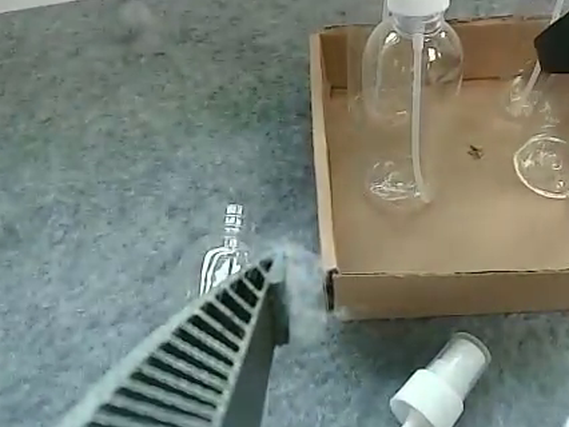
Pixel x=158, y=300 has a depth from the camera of 27.9 centimetres.
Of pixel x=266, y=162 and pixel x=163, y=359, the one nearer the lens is pixel x=163, y=359.
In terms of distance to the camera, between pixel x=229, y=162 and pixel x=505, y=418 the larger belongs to pixel x=229, y=162.
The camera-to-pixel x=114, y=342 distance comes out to 26.9 centimetres.
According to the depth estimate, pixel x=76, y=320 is 27.7 centimetres from the camera.
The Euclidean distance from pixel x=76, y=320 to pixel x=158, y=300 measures 3.6 centimetres.
